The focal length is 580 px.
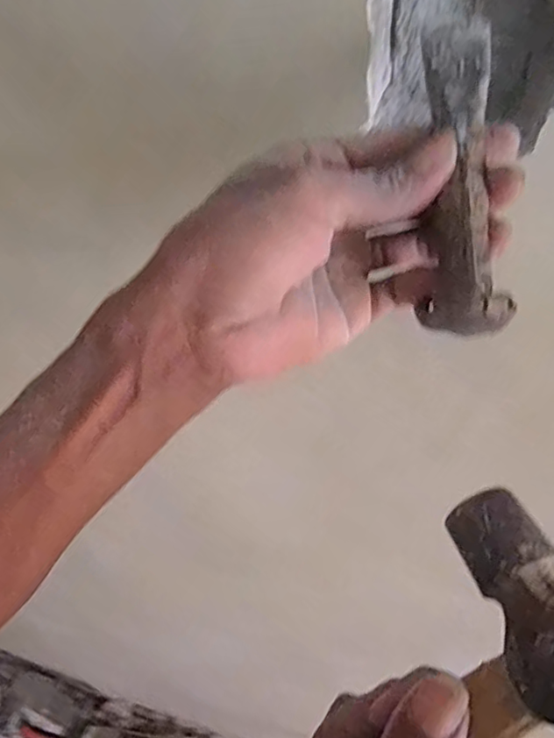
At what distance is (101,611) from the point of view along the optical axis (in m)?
1.352

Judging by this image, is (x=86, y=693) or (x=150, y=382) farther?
(x=86, y=693)

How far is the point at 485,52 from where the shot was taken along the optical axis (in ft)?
0.741

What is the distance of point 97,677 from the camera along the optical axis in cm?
129.3

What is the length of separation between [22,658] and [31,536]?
132.9 cm

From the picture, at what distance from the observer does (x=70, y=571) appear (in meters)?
1.379

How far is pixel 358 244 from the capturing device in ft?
0.800

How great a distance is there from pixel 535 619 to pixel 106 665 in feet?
4.430

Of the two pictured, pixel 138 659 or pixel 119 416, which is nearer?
pixel 119 416

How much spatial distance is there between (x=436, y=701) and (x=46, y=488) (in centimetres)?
15.9

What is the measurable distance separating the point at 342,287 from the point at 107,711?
4.395ft

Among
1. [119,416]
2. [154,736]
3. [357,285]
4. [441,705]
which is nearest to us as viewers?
[441,705]

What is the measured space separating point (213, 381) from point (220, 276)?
0.134ft

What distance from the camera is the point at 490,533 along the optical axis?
180 millimetres

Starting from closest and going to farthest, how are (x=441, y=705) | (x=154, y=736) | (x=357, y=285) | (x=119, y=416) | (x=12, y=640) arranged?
(x=441, y=705)
(x=119, y=416)
(x=357, y=285)
(x=154, y=736)
(x=12, y=640)

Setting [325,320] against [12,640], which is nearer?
[325,320]

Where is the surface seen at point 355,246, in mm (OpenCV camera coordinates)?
(33, -51, 243)

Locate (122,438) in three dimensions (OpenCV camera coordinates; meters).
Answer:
(-0.059, 0.026, 0.223)

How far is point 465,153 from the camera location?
210 mm

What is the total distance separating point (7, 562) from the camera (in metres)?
0.244

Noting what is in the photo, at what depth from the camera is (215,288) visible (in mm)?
193

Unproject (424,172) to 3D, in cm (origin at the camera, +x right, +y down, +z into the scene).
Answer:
(5.2, -7.0, 20.7)

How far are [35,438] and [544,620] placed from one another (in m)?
0.184
